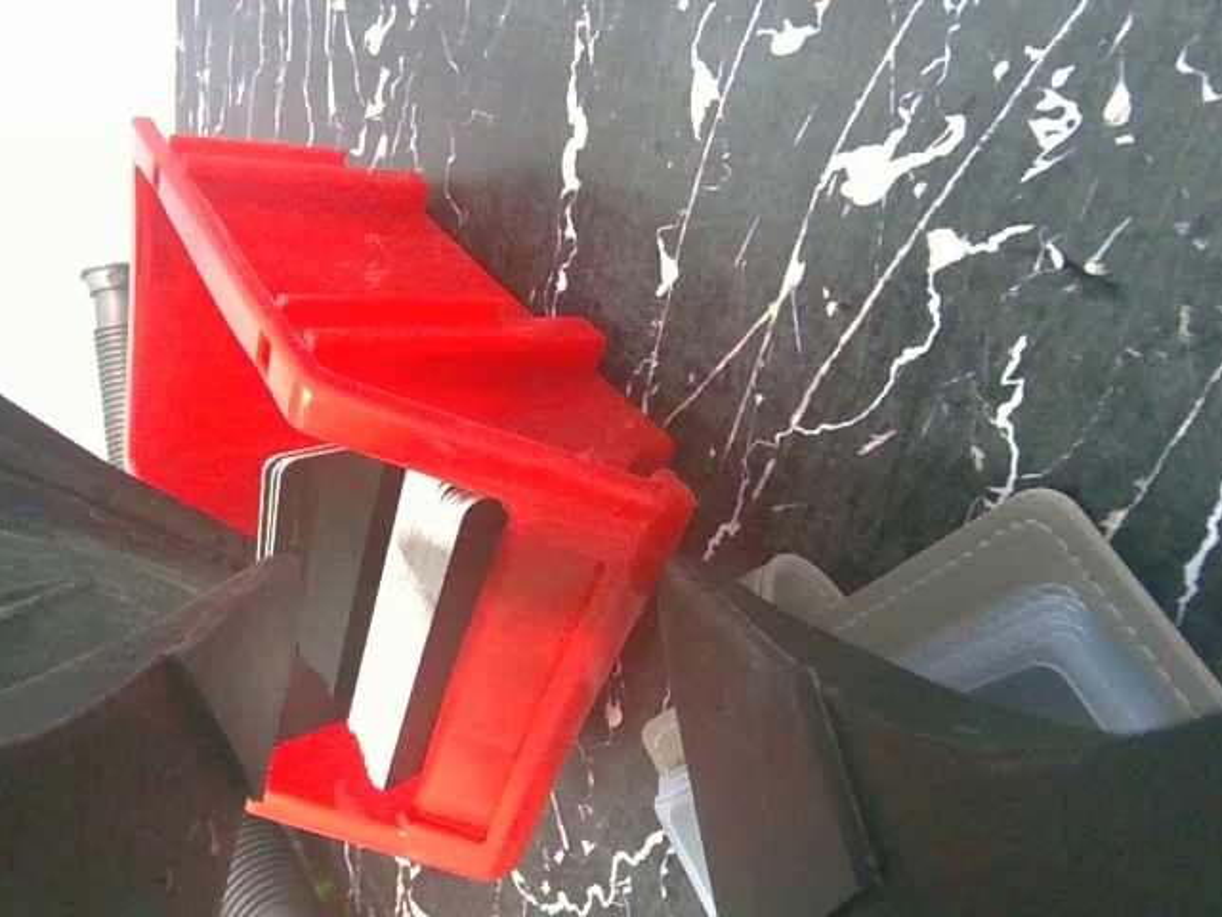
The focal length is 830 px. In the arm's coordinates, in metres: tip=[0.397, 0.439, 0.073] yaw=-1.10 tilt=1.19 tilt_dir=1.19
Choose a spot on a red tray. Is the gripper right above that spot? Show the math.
Red tray: pixel (327, 329)
Going straight down, the gripper lands at: (477, 573)
Gap right in the picture ≈ -0.016 m
Gap up in the picture ≈ 0.043 m
Picture right, in the arm's axes = (cos(yaw), sin(yaw)) = (cos(-1.10), sin(-1.10)) = (0.454, -0.891)
Picture up, in the arm's axes = (-sin(yaw), cos(yaw)) = (0.891, 0.454)
Move = gap right × picture right + gap up × picture up = -0.016 × (0.454, -0.891) + 0.043 × (0.891, 0.454) = (0.031, 0.034) m
Target = tip + move = (0.397, 0.439) + (0.031, 0.034) = (0.428, 0.473) m
Length of the move = √(0.031² + 0.034²) = 0.046 m
Lined up (within 0.02 m)? 0.046 ≥ 0.02, so no
